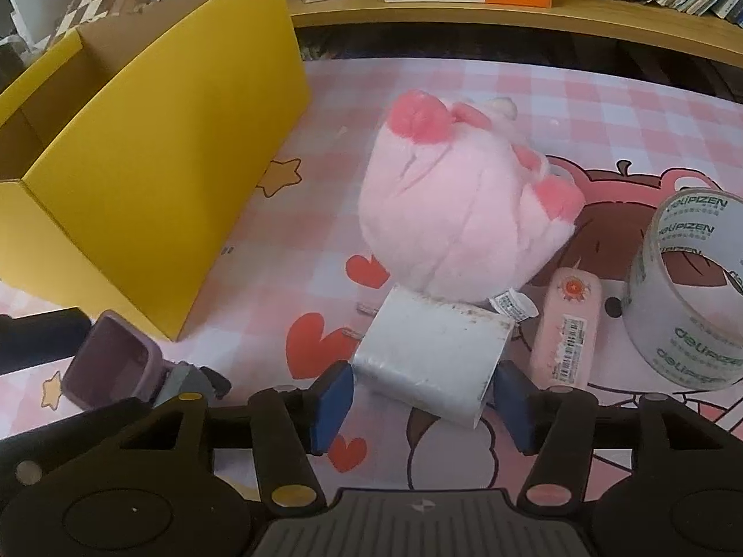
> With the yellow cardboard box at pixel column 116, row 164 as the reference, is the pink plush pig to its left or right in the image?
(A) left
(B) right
B
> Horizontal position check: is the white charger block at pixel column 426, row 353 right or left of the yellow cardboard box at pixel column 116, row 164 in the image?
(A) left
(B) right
B
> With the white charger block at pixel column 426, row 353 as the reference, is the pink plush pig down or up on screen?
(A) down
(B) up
B
